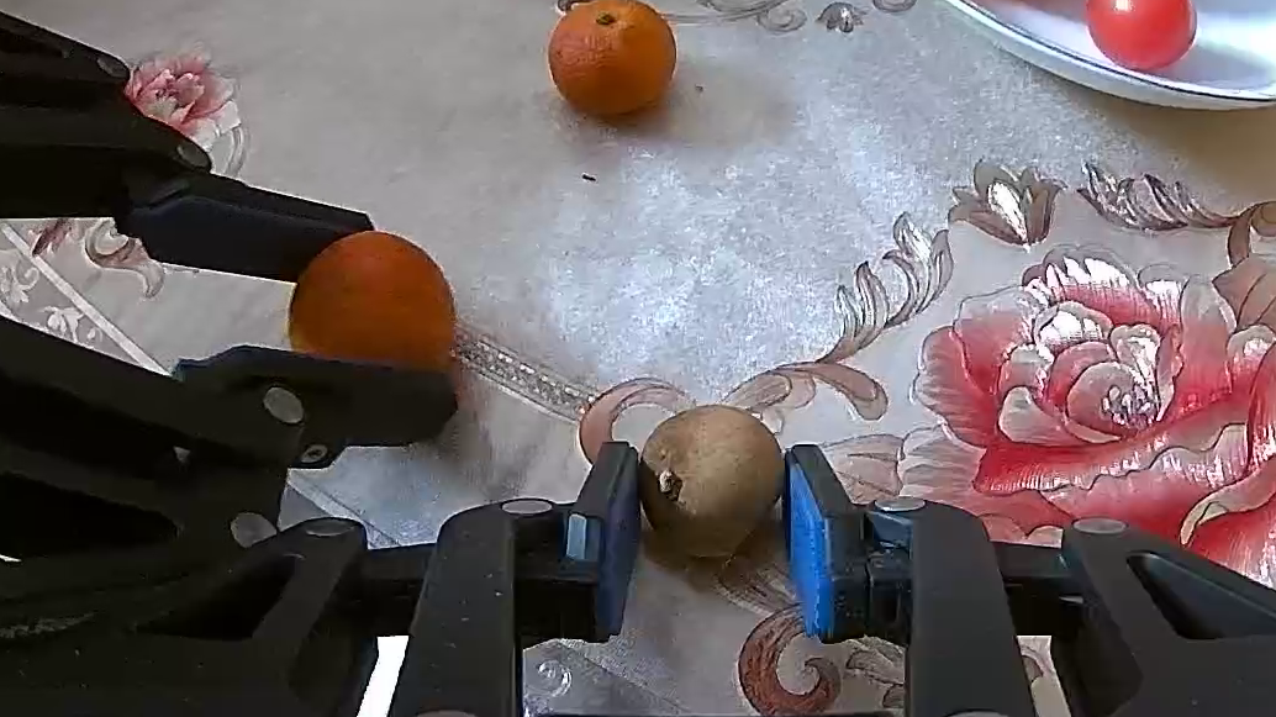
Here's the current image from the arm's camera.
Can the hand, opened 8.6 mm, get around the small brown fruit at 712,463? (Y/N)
N
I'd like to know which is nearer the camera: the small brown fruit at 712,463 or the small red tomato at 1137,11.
small brown fruit
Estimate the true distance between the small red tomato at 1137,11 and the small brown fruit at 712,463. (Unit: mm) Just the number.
157
